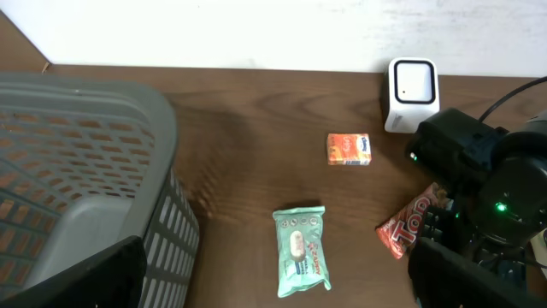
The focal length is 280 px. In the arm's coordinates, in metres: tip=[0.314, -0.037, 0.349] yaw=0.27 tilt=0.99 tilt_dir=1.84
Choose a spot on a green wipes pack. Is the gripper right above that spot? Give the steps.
Green wipes pack: pixel (299, 222)
Spot straight below the gripper: (274, 301)
Offset right in the image ~ 0.038 m
Offset up in the image ~ 0.109 m
Image right, in the arm's axes = (cos(yaw), sin(yaw)) = (cos(0.27), sin(0.27)) = (0.964, 0.267)
Image up, in the arm's axes = (-sin(yaw), cos(yaw)) = (-0.267, 0.964)
Move = offset right * image right + offset up * image up = 0.038 * (0.964, 0.267) + 0.109 * (-0.267, 0.964) = (0.008, 0.115) m
Goal = tip + move = (0.314, -0.037) + (0.008, 0.115) = (0.322, 0.078) m
Distance to move = sqrt(0.008**2 + 0.115**2) = 0.115 m
Lined up (within 0.02 m)? 0.115 >= 0.02, so no
